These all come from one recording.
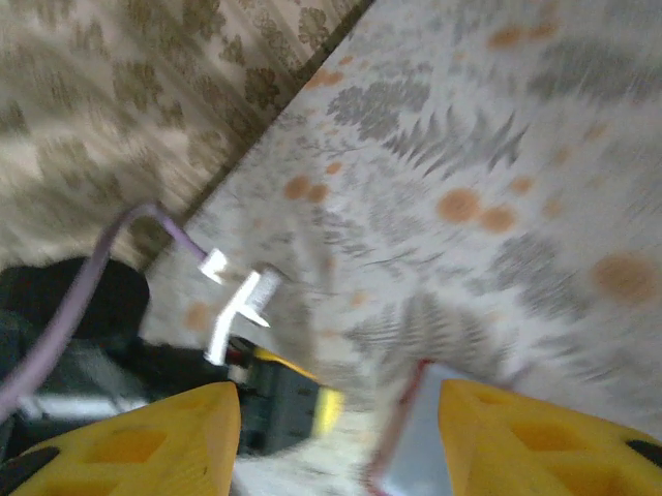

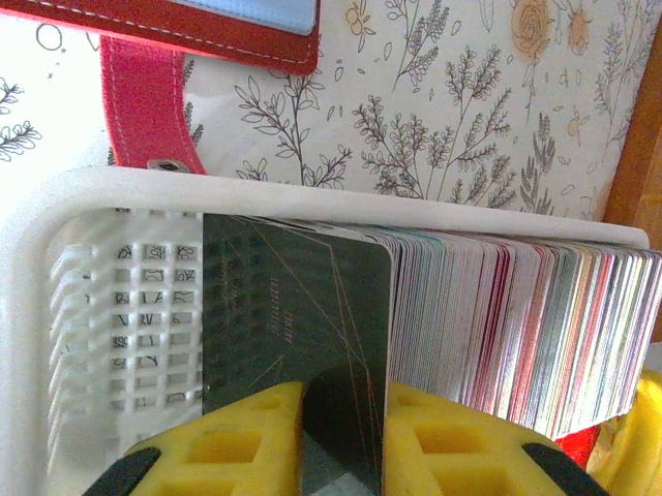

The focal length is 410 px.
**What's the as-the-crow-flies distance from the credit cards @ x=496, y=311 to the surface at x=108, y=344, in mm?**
Close to 118mm.

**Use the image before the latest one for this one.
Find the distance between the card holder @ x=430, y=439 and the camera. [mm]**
It's 286mm away.

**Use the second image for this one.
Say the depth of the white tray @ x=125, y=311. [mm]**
123mm.

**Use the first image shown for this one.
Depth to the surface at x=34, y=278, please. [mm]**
The surface at x=34, y=278 sits about 188mm away.

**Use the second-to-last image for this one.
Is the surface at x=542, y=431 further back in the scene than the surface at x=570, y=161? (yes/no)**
no

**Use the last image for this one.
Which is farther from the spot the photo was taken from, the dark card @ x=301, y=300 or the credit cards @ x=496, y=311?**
I'd go with the credit cards.

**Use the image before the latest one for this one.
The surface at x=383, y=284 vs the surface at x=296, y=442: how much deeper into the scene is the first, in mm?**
110mm farther.

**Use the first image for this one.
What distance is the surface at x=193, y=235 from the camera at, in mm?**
That's 578mm.

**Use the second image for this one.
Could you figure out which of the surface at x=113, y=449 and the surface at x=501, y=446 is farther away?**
The farther one is the surface at x=113, y=449.

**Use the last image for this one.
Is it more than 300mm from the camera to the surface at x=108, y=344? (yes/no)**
no

